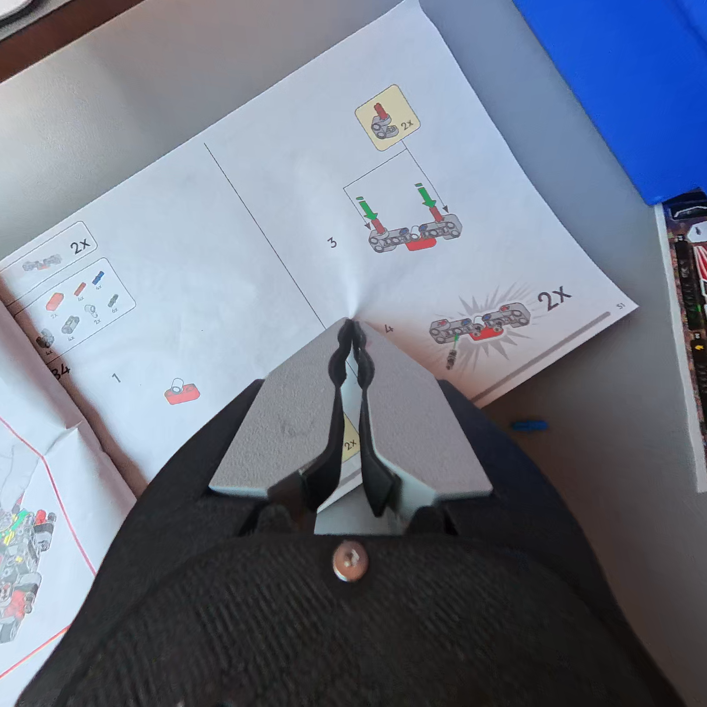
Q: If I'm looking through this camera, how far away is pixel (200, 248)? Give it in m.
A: 0.151 metres
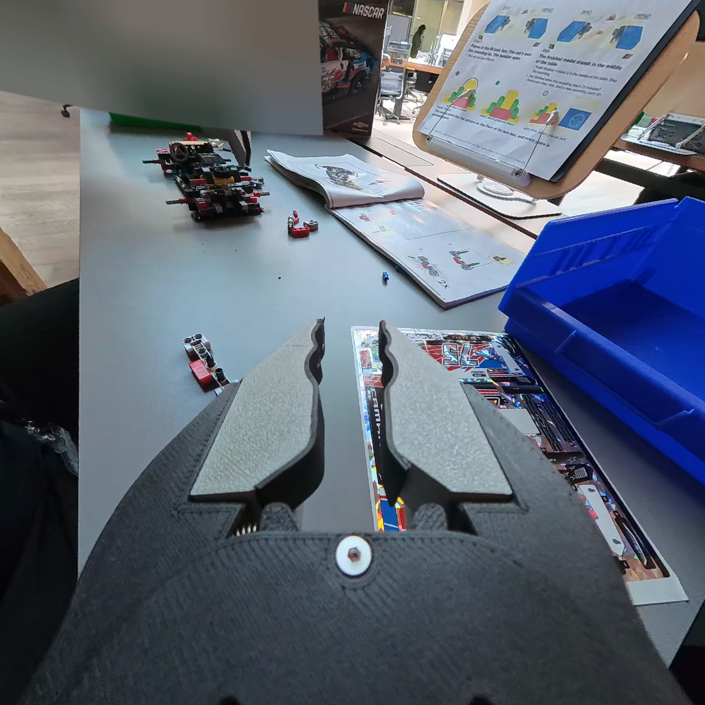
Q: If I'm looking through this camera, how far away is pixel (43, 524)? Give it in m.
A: 0.230 metres
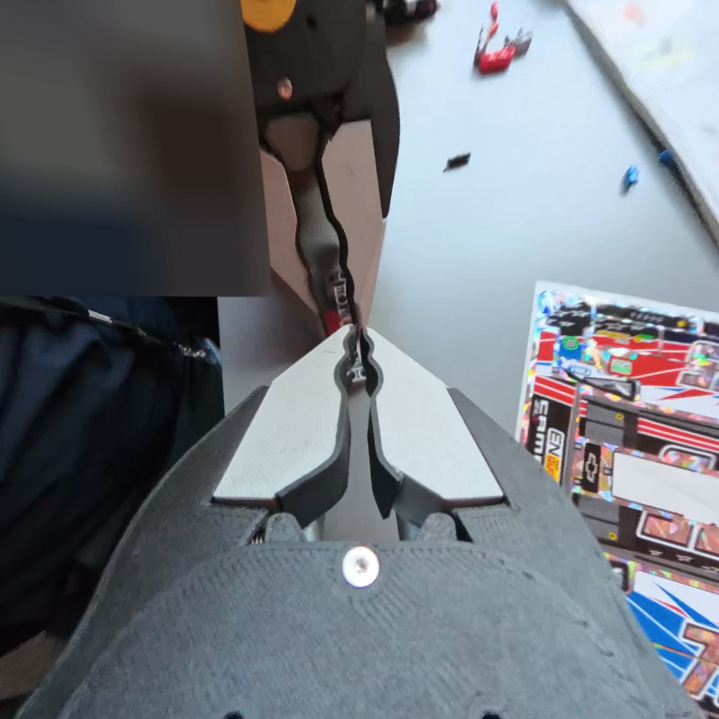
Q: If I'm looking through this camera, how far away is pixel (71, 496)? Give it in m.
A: 0.217 metres
